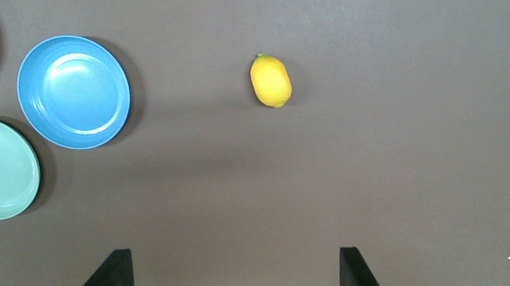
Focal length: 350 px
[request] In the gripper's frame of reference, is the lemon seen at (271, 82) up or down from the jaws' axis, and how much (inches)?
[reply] up: 3.2 in
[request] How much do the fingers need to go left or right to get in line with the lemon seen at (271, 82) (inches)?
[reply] right: 1.2 in
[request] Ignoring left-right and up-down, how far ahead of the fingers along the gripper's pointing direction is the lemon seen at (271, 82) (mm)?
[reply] roughly 395 mm
